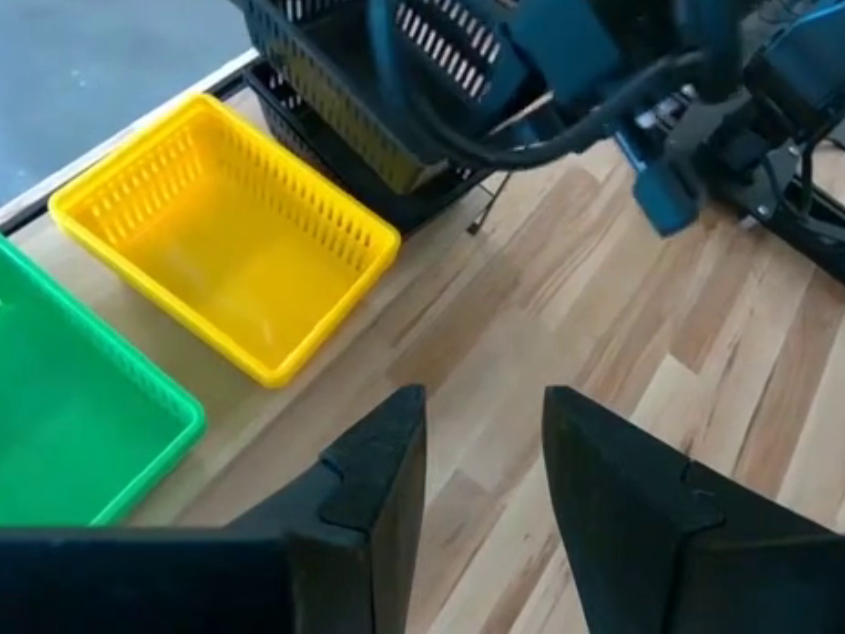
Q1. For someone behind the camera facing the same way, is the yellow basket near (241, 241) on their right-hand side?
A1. no

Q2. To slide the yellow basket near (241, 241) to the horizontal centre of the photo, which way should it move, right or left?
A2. right

